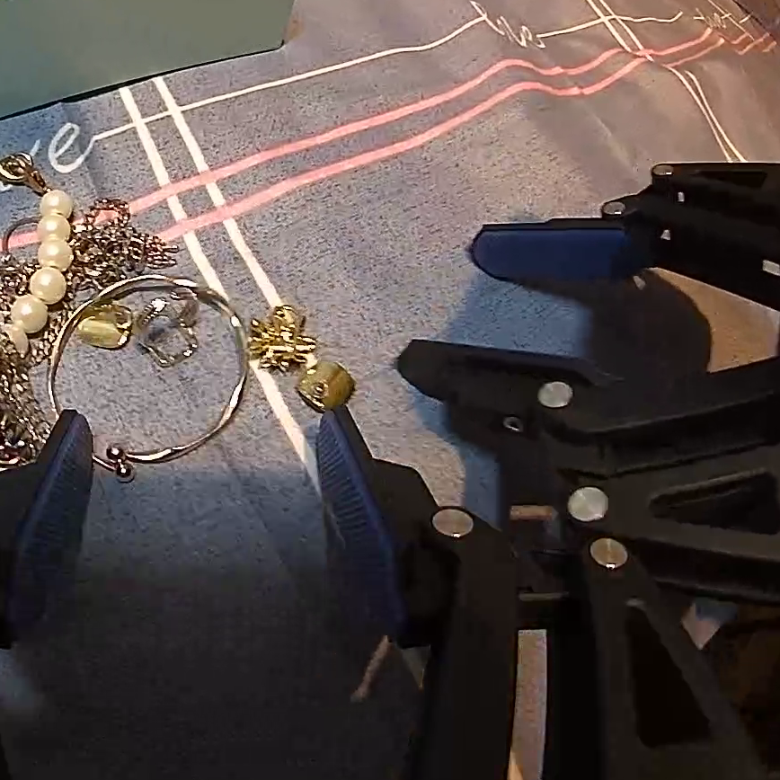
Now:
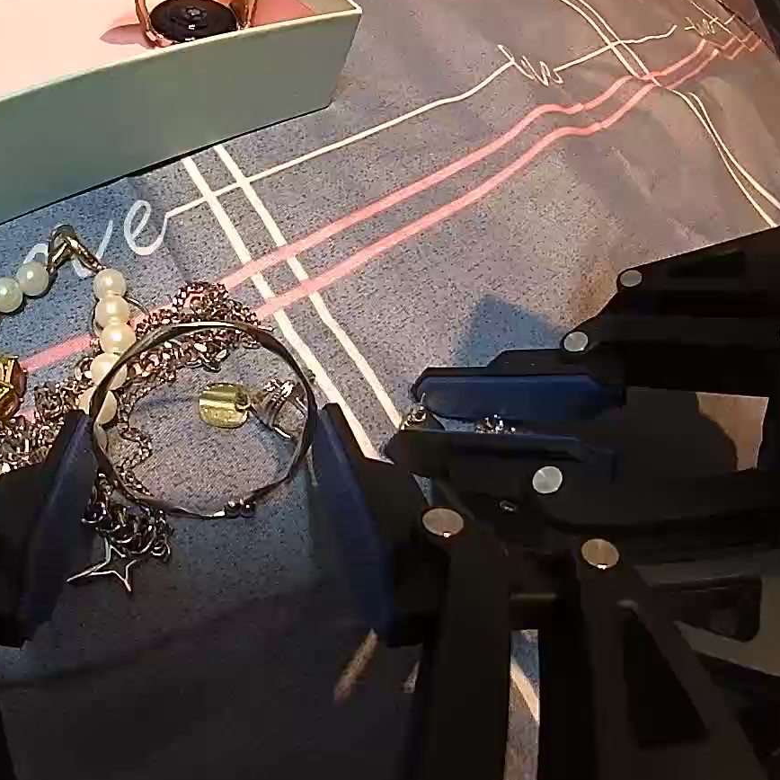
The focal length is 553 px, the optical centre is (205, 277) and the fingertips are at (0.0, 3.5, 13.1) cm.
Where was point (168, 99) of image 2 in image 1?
[102, 23]
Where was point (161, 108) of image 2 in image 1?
[95, 32]
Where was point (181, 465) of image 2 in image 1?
[66, 377]
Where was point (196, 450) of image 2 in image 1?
[80, 362]
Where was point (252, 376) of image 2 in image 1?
[144, 298]
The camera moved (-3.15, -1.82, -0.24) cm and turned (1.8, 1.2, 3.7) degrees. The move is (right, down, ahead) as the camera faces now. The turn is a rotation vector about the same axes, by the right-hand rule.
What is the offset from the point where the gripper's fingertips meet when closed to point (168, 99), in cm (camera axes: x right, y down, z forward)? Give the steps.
In image 1: (102, 23)
Lens distortion: too large to triangulate
Depth by eye ≈ 16.7 cm
Right of the camera ≈ -1.2 cm
Down from the camera ≈ -5.6 cm
Offset = (right, down, depth) − fingertips = (-1.2, -5.6, 16.7) − (0.0, 3.5, 13.1) = (-1.2, -9.1, 3.6) cm
Between the fingers? no
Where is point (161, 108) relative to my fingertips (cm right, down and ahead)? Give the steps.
In image 1: (95, 32)
Lens distortion: too large to triangulate
Depth by eye ≈ 16.9 cm
Right of the camera ≈ -1.4 cm
Down from the camera ≈ -5.4 cm
Offset = (right, down, depth) − fingertips = (-1.4, -5.4, 16.9) − (0.0, 3.5, 13.1) = (-1.4, -8.9, 3.8) cm
Between the fingers? no
